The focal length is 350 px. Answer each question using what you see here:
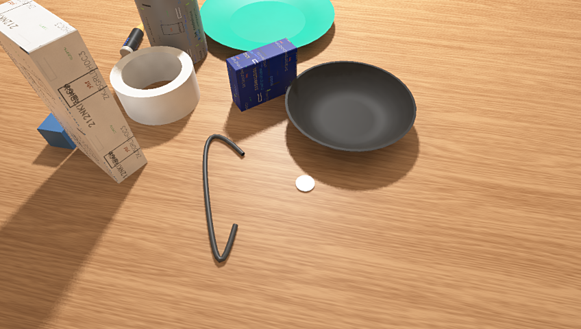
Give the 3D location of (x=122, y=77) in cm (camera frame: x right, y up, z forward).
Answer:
(-21.3, 11.0, 44.3)

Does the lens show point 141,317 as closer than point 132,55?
Yes

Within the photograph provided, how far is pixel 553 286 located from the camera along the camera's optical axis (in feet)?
1.078

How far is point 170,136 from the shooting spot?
1.451 ft

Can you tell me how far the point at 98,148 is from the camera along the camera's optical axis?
351 mm

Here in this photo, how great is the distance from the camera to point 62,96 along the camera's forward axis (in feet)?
0.970

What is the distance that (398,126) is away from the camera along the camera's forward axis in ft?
1.408

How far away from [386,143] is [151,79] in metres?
0.337

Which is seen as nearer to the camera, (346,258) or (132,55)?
(346,258)

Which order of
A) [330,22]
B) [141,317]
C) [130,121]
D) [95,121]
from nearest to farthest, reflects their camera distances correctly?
[141,317], [95,121], [130,121], [330,22]

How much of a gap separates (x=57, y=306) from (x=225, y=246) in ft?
0.518

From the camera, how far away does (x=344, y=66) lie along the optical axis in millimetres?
482

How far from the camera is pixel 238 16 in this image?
60.3cm

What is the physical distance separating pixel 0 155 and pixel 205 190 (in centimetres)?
26.4

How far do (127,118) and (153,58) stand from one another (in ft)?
0.296

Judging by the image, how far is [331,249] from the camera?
1.150 ft

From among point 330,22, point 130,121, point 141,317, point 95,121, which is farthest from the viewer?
point 330,22

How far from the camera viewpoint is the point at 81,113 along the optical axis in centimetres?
31.7

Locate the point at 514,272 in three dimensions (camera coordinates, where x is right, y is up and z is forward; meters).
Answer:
(0.216, -0.104, 0.337)

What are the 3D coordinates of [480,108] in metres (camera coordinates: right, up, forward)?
(0.257, 0.076, 0.473)

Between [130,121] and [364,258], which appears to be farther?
[130,121]

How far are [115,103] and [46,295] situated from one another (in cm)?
19.0

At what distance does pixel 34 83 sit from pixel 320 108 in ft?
1.027
